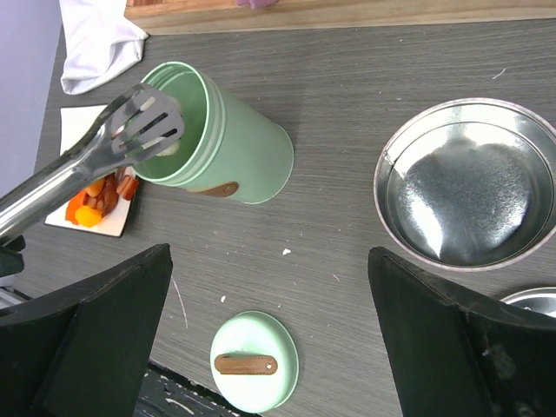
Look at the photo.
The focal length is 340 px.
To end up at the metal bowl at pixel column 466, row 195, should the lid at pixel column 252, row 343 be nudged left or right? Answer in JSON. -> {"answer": "right"}
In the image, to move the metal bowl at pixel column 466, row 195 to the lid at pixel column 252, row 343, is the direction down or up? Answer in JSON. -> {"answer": "down"}
